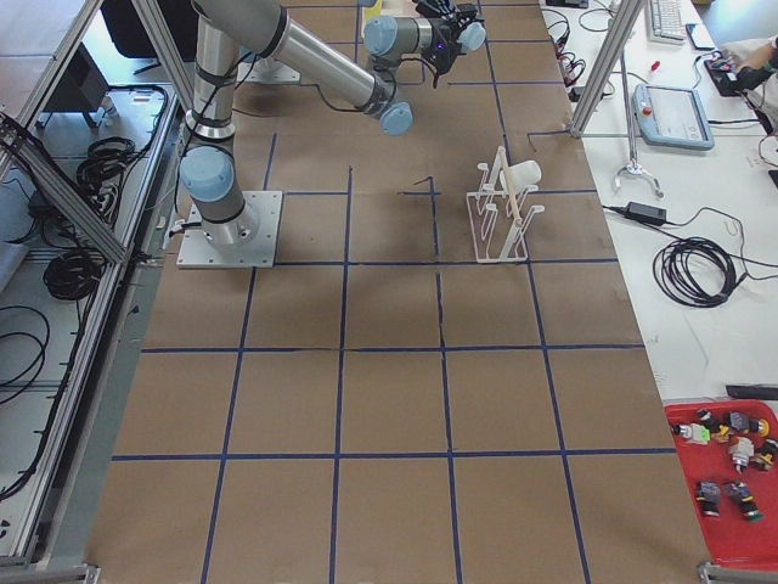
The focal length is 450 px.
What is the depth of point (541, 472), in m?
0.924
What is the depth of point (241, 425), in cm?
97.8
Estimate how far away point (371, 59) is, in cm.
104.8
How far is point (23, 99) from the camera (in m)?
1.476
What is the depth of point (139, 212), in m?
2.131
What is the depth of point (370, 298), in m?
1.132
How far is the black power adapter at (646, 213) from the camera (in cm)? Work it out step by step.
Edges: (626, 208), (666, 218)
Actual size: about 11.8 cm
Apparent size = sqrt((666 - 626)^2 + (218 - 208)^2) = 41 px
Depth = focal length * actual size / apparent size = 450 * 11.8 / 41 = 129.5 cm
